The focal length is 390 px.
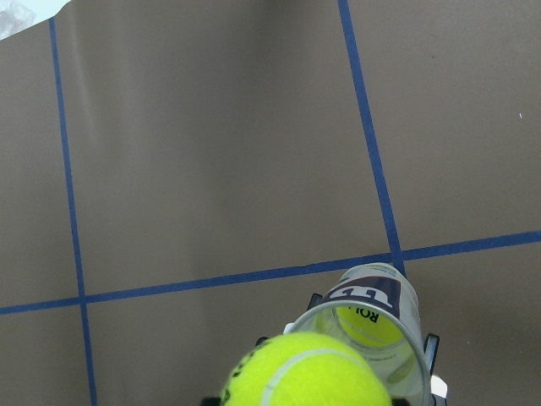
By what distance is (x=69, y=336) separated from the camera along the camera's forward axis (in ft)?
1.708

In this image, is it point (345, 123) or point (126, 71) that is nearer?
point (345, 123)

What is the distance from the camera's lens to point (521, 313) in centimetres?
34.9

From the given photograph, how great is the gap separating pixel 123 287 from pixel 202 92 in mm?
263

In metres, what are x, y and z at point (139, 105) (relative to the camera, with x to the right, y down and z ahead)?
(-0.168, -0.123, 0.499)

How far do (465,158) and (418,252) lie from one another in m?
0.100

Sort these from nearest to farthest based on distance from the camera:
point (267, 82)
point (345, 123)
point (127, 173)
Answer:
1. point (345, 123)
2. point (267, 82)
3. point (127, 173)

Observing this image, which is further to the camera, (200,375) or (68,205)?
(68,205)

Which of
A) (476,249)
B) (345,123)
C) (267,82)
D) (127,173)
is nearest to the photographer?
(476,249)

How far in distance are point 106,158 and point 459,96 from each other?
0.424 meters

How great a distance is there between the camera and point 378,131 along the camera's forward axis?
398 mm

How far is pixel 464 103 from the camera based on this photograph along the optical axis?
37.2 centimetres

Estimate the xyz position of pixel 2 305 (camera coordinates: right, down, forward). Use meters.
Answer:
(-0.389, 0.151, 0.564)

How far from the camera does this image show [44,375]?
532 mm

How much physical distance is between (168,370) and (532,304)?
0.392 m

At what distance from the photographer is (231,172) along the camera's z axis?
0.452 metres

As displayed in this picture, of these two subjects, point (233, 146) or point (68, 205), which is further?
point (68, 205)

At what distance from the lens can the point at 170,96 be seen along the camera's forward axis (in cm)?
48.4

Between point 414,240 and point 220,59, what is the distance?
300 millimetres

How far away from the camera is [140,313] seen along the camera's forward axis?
1.591 feet

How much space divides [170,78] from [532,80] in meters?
0.389

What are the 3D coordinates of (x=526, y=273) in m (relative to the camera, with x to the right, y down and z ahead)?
(0.230, 0.065, 0.350)

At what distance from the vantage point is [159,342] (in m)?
0.474
